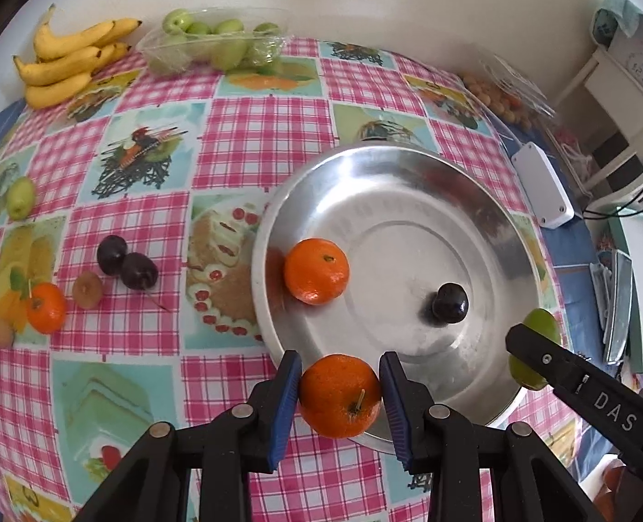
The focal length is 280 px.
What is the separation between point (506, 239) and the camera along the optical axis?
8.61 inches

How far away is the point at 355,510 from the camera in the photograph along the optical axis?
13.1 centimetres

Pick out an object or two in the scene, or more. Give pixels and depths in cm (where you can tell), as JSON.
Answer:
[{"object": "steel bowl", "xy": [492, 201], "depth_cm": 22.1}, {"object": "white box", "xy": [542, 188], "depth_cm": 26.9}, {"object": "dark plum", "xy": [451, 303], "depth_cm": 18.2}, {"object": "green fruit", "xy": [20, 197]}, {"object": "small brown fruit", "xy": [86, 288]}]

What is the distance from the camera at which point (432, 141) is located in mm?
283

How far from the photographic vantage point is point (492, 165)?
29.6 centimetres

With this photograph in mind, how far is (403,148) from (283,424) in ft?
0.715

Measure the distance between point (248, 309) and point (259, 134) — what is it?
0.160m

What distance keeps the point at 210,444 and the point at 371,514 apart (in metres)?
0.155

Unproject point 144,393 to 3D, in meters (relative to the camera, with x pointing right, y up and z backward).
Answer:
(-0.117, -0.082, -0.141)

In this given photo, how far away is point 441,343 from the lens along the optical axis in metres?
0.191

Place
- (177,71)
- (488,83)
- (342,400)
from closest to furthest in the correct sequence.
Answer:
(342,400) < (177,71) < (488,83)

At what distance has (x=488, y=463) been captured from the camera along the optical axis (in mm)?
56

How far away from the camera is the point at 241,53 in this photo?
25.1cm

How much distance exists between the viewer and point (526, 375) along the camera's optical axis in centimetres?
12.2

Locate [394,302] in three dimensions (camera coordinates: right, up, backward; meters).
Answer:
(0.053, -0.030, -0.198)

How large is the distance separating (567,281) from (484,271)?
0.545 ft

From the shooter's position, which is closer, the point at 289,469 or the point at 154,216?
the point at 289,469

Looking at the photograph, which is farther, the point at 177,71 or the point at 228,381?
the point at 177,71
